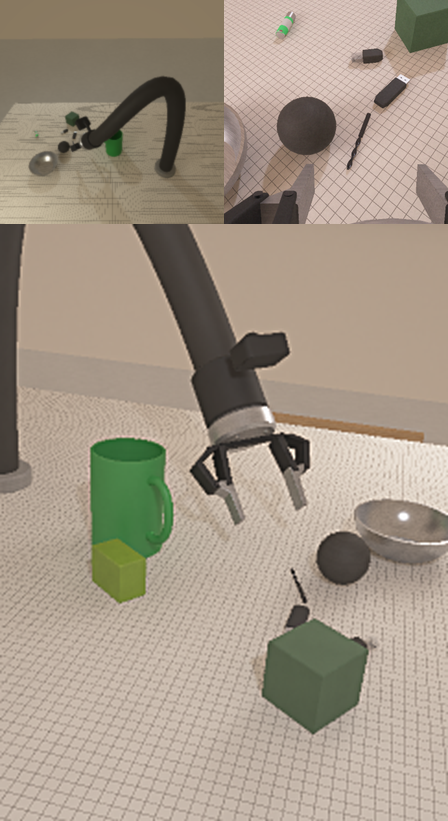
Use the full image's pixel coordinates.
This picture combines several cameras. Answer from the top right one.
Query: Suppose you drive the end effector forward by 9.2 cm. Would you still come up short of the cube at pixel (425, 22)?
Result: yep
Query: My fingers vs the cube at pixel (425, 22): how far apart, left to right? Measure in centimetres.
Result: right: 7.8 cm
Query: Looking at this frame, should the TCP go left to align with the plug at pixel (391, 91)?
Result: nope
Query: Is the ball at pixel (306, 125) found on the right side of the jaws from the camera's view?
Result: nope
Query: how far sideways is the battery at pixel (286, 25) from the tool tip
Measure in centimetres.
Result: left: 10.9 cm
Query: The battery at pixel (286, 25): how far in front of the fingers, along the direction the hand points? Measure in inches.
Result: approximately 8.3 in
